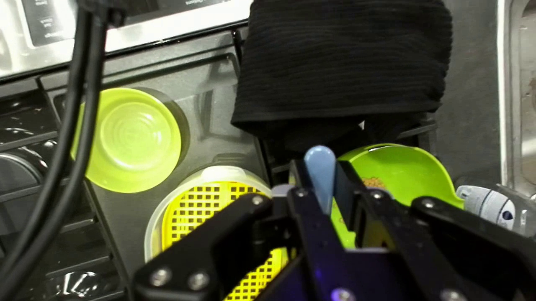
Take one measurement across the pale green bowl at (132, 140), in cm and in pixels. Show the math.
Actual size ~ 12.2 cm
Edge pixels: (127, 192), (146, 92)
Apparent size = sqrt((146 - 127)**2 + (192 - 92)**2) = 102 px
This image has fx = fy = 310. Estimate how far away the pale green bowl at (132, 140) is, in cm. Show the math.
Distance from the camera = focal length * actual size / apparent size = 310 * 12.2 / 102 = 37.1 cm
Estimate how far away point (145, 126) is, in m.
0.390
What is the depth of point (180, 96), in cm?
39.1
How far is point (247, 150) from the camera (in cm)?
41.3
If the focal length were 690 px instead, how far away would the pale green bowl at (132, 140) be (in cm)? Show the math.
Distance from the camera = focal length * actual size / apparent size = 690 * 12.2 / 102 = 82.5 cm
